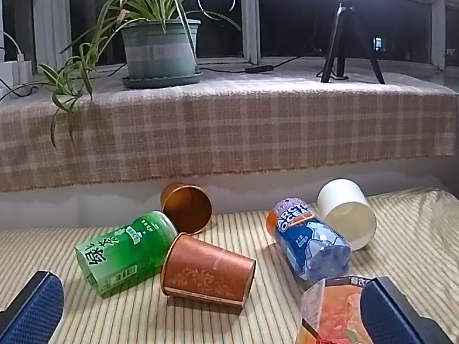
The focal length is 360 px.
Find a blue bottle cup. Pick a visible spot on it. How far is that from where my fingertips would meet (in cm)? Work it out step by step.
Where the fingertips would meet: at (207, 269), depth ≈ 13.1 cm
Blue bottle cup: at (310, 247), depth ≈ 36.0 cm
Forward = object depth - fingertip depth = 36.0 - 13.1 = 22.9 cm
Right of the fingertips ≈ 10.6 cm
Down from the fingertips ≈ 4.1 cm
Distance = sqrt(forward^2 + right^2 + down^2) = sqrt(22.9^2 + 10.6^2 + 4.1^2) = 25.6 cm
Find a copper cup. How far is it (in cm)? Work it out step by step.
Pixel: (187, 207)
Edges: (169, 184), (204, 228)
Span in pixels = sqrt((204 - 169)^2 + (228 - 184)^2) = 56 px
Actual span ≈ 8.0 cm
Distance = focal length * actual span / span in pixels = 360 * 8.0 / 56 = 51.4 cm
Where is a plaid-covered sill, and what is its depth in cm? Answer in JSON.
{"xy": [207, 139], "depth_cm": 54.3}
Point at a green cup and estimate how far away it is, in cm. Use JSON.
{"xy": [126, 253], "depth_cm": 38.7}
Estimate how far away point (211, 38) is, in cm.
124.4
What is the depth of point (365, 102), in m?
0.552
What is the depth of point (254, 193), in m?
0.583
